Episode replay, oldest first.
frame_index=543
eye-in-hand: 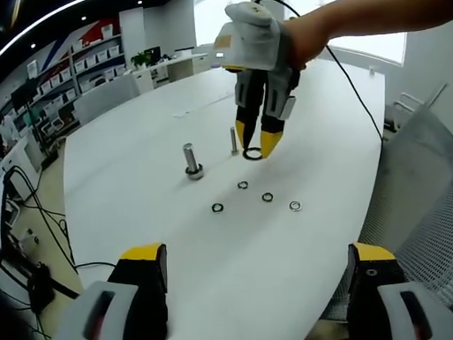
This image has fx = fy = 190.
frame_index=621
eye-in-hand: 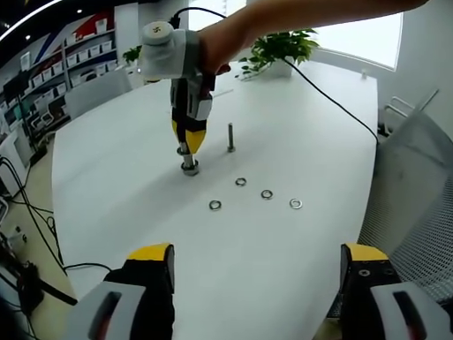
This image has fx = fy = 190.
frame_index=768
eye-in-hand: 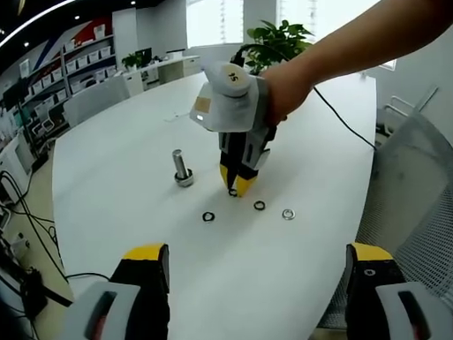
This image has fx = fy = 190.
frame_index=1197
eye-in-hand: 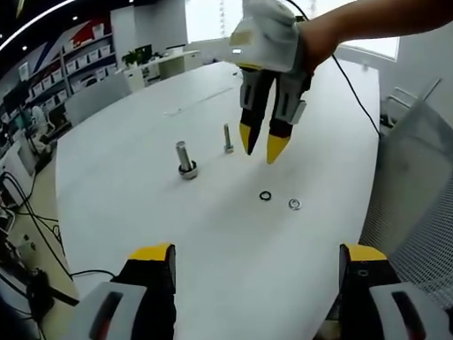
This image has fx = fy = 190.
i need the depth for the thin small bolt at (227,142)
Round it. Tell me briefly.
About 14 inches from the camera.

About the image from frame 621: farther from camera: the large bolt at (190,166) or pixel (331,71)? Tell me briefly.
I think pixel (331,71).

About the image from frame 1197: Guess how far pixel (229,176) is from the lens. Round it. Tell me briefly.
Around 13 inches.

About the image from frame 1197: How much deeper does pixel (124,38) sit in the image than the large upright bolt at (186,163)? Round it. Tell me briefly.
Around 100 inches deeper.

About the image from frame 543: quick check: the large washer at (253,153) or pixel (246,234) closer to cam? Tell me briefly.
Closer: pixel (246,234)

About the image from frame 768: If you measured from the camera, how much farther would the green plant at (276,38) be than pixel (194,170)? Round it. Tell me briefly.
Looks like 18 inches.

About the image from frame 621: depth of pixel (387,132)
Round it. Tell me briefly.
Approximately 43 inches.

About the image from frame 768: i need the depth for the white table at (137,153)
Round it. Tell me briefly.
Estimated at 17 inches.

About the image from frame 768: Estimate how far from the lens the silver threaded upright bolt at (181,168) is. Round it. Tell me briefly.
Somewhere near 12 inches.

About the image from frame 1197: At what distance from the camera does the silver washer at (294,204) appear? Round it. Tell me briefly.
Looks like 10 inches.

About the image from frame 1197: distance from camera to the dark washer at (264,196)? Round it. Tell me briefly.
About 11 inches from the camera.

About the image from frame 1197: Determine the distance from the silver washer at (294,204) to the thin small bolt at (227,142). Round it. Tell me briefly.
Around 7 inches, point to point.

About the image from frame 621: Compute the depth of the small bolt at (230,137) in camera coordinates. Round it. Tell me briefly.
Its depth is about 14 inches.

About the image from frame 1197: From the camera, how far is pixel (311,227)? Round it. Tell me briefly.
The depth is 9 inches.

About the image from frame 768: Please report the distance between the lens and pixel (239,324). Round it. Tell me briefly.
Roughly 6 inches.

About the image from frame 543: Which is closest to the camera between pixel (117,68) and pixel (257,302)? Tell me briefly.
Going with pixel (257,302).

